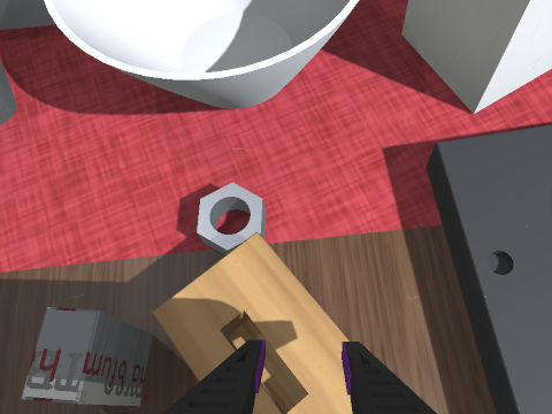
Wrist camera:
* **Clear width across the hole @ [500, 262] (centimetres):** 0.9
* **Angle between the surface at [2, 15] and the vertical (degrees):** 0
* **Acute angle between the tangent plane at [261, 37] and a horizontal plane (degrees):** 0
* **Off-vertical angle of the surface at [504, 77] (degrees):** 0
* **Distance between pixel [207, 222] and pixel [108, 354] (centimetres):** 6.3
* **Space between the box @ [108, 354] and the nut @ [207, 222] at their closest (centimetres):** 4.1
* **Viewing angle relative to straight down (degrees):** 24
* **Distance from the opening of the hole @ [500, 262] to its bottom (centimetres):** 0.4
